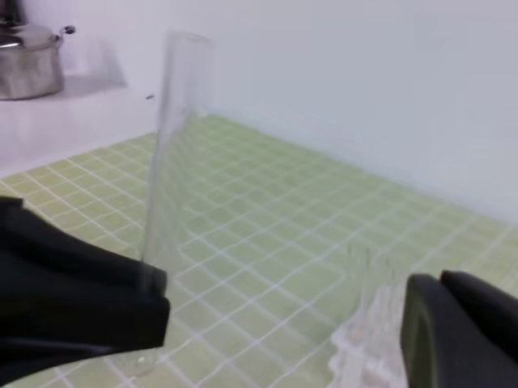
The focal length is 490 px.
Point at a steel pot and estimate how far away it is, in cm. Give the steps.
Location: (31, 72)
Edge pixels: (37, 26), (37, 96)
Size in the image = 96 - 26 = 70 px
Real size ~ 19.7 cm
Depth = focal length * real size / size in the image = 490 * 19.7 / 70 = 137.9 cm
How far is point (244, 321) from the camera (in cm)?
52.4
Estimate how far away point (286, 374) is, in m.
0.462
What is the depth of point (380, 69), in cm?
77.8
